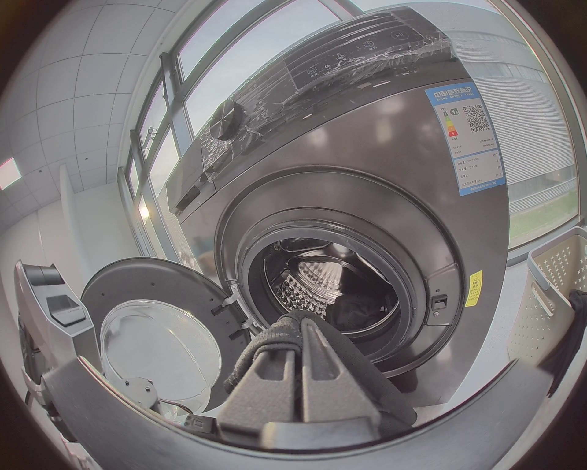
Does the camera see the spot at (x=374, y=170) at a greater distance than the spot at (x=249, y=278)? nope
does the spot at (x=387, y=189) exceed 0.09 meters in distance from the camera yep
The spot at (x=203, y=122) — depth, in m? 1.073
In the actual world, the spot at (x=166, y=256) is how far from the spot at (x=249, y=278), in m? 2.564
Which is nearer to the camera, would you say: the spot at (x=166, y=256) or the spot at (x=190, y=112)? spot at (x=190, y=112)
Let me know the depth of the spot at (x=352, y=129). [m] 0.138
